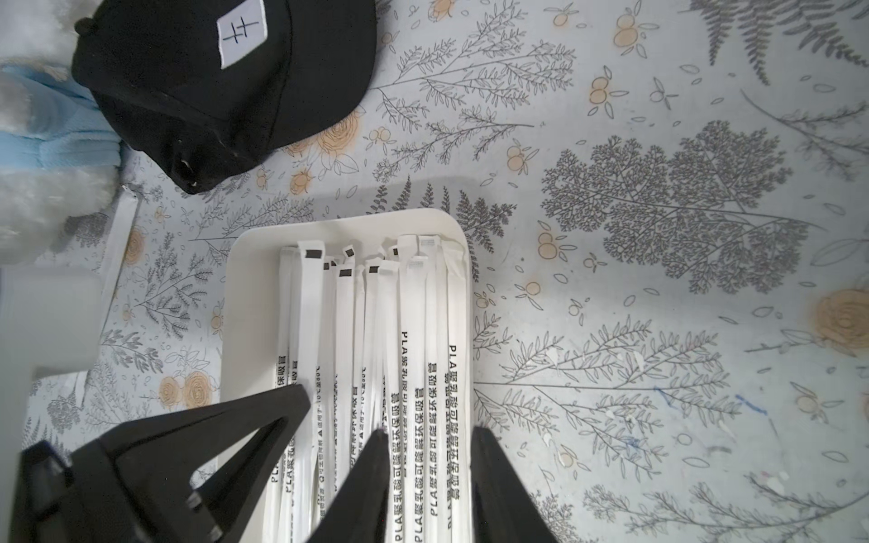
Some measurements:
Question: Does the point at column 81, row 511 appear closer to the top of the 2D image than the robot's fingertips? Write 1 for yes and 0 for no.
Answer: 0.

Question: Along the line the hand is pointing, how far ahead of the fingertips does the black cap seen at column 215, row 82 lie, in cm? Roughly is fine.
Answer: 21 cm.

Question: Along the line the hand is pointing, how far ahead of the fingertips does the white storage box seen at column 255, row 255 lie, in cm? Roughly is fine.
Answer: 16 cm.

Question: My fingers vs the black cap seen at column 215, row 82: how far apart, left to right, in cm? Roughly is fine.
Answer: 17 cm to the left.

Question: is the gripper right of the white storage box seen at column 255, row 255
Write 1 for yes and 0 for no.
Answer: 1

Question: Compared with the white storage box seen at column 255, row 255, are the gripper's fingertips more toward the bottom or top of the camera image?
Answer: Bottom.

